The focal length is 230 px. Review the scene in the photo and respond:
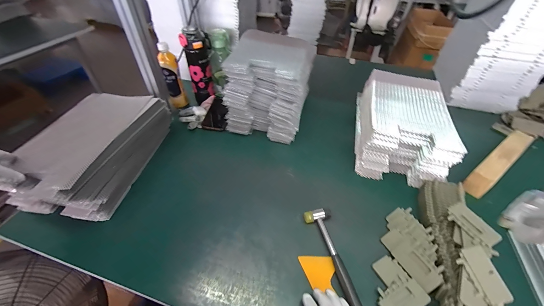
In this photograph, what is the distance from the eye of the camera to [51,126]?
58.4 cm

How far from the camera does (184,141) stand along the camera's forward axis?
0.724 metres

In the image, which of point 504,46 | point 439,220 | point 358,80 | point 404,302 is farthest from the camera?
point 358,80

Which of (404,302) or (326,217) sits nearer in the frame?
(404,302)

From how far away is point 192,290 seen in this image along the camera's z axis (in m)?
0.432

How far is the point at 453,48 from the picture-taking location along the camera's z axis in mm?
1006

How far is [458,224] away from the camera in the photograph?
45.4cm

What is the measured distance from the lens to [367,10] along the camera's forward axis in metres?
2.144

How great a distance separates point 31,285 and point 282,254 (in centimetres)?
70.5

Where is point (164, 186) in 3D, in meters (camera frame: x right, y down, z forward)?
(-0.282, 0.087, 0.607)

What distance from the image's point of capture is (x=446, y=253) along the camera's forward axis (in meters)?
0.445

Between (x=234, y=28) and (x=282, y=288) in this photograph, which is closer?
(x=282, y=288)

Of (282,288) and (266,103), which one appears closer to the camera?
(282,288)

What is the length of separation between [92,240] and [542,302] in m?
0.844

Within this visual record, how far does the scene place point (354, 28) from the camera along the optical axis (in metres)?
2.289

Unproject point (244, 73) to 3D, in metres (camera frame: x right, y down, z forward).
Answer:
(-0.071, -0.207, 0.598)

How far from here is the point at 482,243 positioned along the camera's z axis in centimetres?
42.7

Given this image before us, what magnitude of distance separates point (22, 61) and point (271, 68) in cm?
148.2

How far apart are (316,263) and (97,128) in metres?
0.605

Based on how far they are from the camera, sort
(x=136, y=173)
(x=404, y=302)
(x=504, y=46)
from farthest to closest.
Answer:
1. (x=504, y=46)
2. (x=136, y=173)
3. (x=404, y=302)

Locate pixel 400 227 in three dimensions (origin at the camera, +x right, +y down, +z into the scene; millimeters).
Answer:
(274, 160, 495)

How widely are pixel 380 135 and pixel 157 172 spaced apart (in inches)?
23.36

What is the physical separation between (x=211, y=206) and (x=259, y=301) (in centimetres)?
23.6
